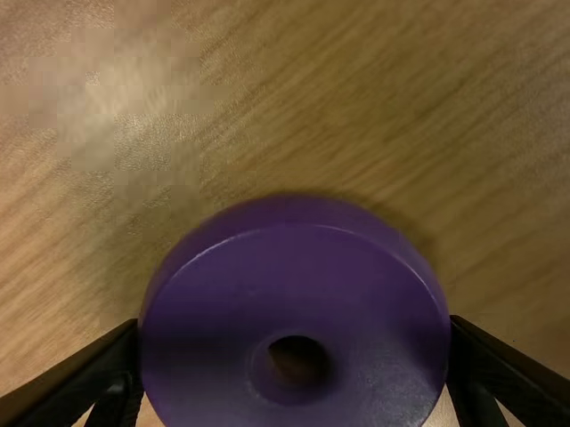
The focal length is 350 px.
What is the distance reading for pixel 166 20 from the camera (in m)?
0.076

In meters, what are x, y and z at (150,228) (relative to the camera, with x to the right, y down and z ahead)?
(-0.036, 0.004, 0.090)

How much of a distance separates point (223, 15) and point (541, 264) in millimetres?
103

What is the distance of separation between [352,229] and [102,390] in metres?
0.057

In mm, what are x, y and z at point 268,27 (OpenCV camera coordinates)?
(-4, -41, 77)

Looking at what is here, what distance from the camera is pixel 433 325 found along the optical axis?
7.8 centimetres

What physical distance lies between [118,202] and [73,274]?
0.083ft

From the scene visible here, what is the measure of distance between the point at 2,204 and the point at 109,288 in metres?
0.034

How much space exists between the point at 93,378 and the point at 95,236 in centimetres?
4.0

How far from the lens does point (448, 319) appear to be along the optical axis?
7.9cm

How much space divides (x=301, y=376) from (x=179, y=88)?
0.076 metres

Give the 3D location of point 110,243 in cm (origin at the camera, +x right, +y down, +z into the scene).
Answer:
(-4.7, 0.8, 9.1)

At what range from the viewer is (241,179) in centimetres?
8.7

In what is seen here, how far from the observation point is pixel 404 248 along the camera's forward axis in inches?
3.13

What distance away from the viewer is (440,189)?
0.088m

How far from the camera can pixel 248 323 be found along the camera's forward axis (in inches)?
3.04

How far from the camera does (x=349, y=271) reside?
7.4 centimetres

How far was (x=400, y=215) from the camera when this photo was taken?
0.296 ft
